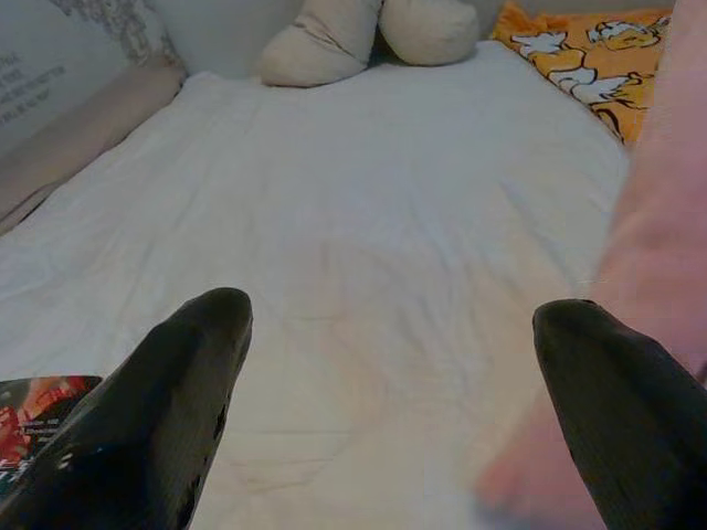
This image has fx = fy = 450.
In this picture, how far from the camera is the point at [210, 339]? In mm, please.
78 millimetres
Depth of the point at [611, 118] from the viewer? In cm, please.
62.7 centimetres
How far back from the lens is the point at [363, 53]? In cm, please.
102.9 centimetres
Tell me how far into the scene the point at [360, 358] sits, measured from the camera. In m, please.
0.352 metres
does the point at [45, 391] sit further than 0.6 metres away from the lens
No
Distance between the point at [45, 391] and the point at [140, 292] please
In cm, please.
13.8 centimetres
